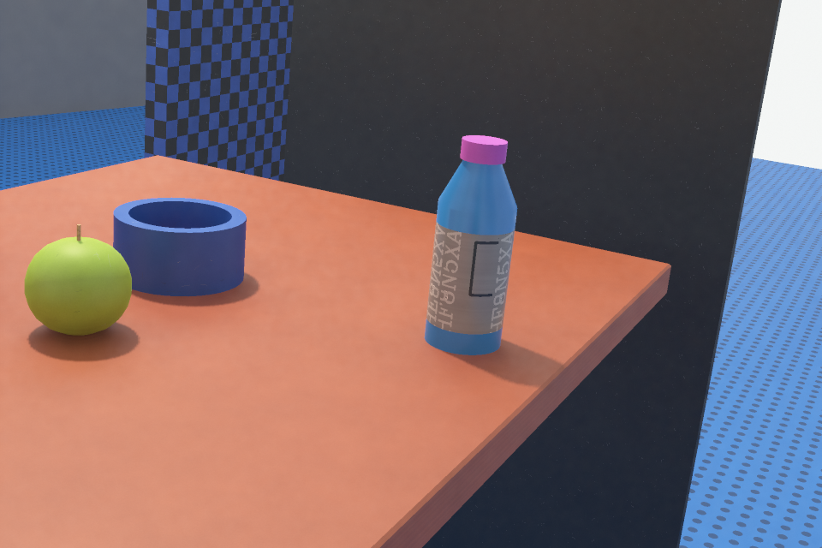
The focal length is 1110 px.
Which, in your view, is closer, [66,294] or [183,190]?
[66,294]

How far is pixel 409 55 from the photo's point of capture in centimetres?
137.3

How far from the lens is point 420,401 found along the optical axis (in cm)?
66.4

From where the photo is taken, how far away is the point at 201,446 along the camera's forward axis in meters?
0.58

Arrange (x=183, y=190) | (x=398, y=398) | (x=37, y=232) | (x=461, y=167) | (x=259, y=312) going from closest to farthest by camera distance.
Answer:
(x=398, y=398)
(x=461, y=167)
(x=259, y=312)
(x=37, y=232)
(x=183, y=190)

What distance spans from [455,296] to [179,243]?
0.20m

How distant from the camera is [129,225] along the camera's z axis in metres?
0.79

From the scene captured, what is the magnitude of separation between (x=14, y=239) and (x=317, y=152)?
0.62m

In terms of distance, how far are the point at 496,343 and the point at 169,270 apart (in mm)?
240

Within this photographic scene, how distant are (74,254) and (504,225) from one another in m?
0.27

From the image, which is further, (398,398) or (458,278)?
(458,278)

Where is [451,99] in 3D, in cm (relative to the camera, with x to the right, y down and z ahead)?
(5.0, -21.4, 136.2)

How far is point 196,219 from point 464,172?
0.832 feet

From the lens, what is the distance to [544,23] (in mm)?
1288

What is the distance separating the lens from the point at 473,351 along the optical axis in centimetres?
74.2

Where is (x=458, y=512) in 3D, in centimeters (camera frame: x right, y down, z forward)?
(6.4, 32.3, 150.1)

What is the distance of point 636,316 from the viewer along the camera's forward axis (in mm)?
911

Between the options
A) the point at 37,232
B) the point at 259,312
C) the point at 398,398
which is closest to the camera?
the point at 398,398

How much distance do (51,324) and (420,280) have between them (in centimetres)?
30.4

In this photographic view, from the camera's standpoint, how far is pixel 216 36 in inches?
89.49

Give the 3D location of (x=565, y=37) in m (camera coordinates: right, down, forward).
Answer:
(0.179, -0.274, 1.281)

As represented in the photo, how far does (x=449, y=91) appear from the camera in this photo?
53.56 inches
